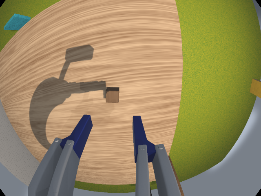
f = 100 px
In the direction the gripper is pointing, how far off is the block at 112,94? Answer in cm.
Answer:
The gripper's remaining advance to be level with the block at 112,94 is 13.8 cm.
